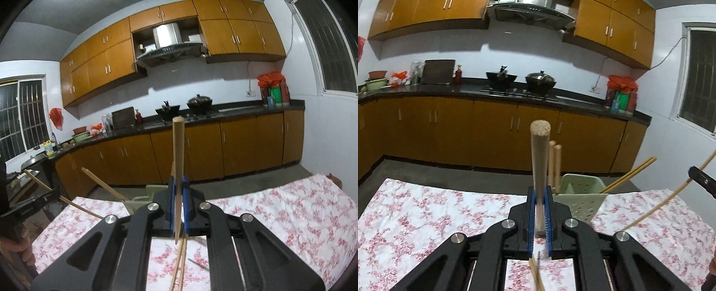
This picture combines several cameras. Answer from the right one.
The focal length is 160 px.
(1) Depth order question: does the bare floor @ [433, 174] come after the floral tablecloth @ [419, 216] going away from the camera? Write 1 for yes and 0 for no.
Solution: 1
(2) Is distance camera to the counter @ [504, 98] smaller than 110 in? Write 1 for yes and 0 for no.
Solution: 1
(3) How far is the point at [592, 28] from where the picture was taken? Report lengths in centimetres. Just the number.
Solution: 134
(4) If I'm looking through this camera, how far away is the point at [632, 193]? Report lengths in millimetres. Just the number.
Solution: 567
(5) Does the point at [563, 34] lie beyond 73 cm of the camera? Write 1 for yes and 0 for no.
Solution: 1
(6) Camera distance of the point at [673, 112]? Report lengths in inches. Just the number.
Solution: 53
